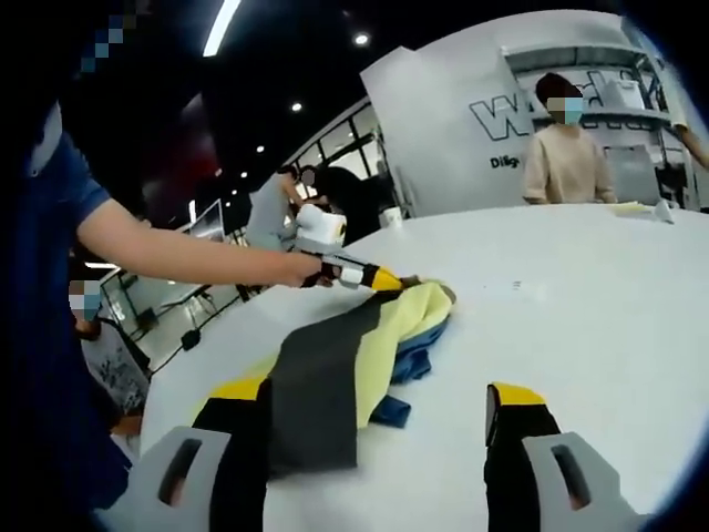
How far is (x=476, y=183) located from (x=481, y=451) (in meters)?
2.635

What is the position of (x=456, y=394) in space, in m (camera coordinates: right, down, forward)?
(0.079, 0.103, 0.180)

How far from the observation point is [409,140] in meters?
2.348

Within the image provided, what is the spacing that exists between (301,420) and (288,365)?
0.086 m

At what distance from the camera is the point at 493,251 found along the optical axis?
437 mm

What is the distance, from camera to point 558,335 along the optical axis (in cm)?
18.1

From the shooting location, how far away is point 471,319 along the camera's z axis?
270 millimetres

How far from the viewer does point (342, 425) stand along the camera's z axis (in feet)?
0.511

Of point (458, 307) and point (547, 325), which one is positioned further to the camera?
point (458, 307)

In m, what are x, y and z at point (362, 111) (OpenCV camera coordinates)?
(-0.084, -2.779, 3.199)

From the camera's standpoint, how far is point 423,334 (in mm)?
244

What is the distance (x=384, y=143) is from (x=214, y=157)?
228.1 centimetres

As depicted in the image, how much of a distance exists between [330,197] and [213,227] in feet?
4.421

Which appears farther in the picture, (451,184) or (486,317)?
(451,184)

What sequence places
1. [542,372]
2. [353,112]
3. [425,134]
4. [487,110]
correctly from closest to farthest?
[542,372], [487,110], [425,134], [353,112]

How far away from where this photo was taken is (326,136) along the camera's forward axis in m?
3.885

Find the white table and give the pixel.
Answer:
[599,311]

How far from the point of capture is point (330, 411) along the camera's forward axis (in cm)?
16.5
